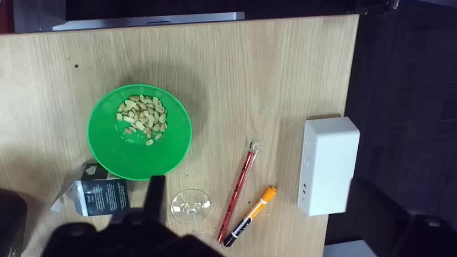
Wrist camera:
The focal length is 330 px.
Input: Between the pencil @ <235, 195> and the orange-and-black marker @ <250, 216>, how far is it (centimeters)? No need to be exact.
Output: 6
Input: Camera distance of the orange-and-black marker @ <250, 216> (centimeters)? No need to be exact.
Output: 68
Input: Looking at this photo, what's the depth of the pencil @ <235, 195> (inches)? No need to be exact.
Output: 26
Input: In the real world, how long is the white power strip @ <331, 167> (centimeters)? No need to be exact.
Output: 18
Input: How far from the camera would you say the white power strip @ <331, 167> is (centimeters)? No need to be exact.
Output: 59
